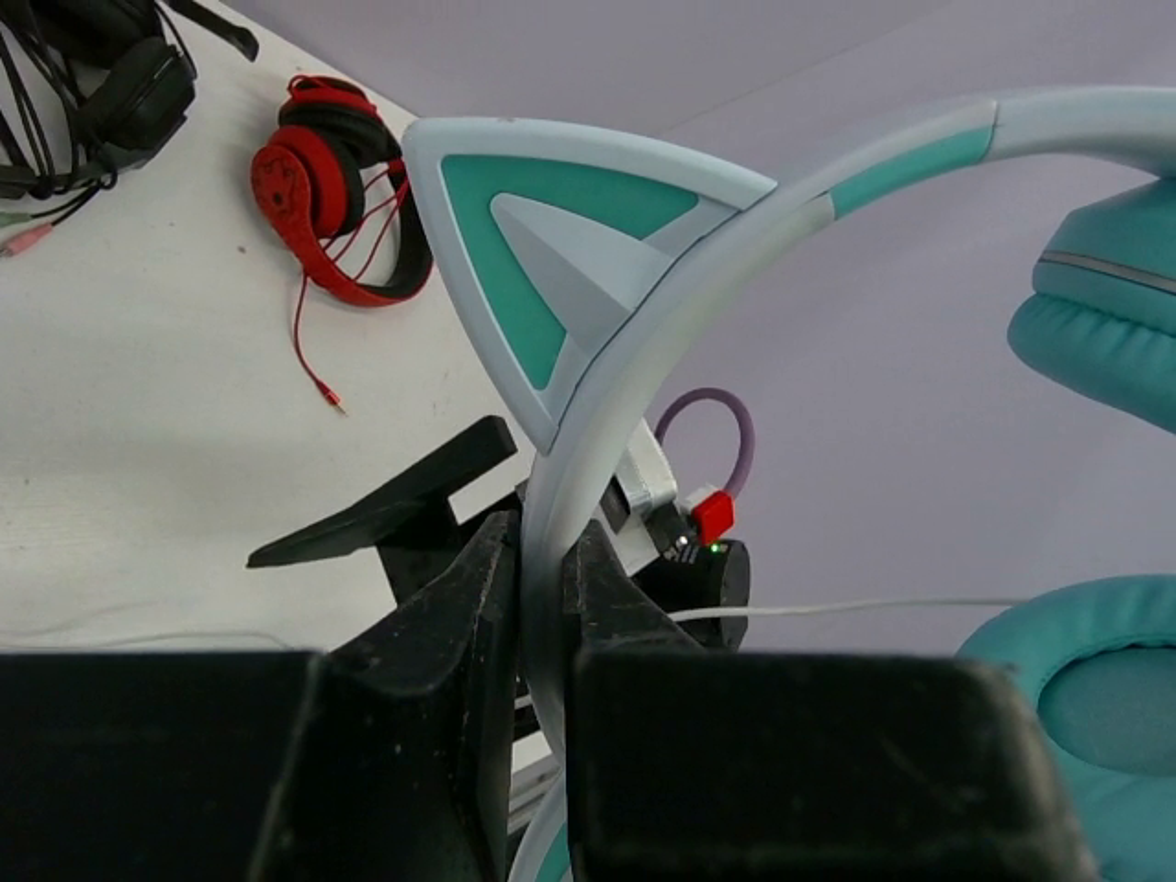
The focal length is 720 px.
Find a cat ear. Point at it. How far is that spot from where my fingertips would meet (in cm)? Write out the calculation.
Where the fingertips would meet: at (548, 529), depth: about 14.9 cm
Cat ear: at (535, 241), depth: about 10.7 cm
Ahead = object depth - fingertip depth = 10.7 - 14.9 = -4.2 cm
Right of the fingertips: about 0.0 cm
Down from the fingertips: about -4.7 cm
Distance = sqrt(ahead^2 + right^2 + down^2) = sqrt((-4.2)^2 + 0.0^2 + (-4.7)^2) = 6.3 cm
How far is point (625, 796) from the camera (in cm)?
3.1
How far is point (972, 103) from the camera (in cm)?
10.1
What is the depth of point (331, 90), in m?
0.58
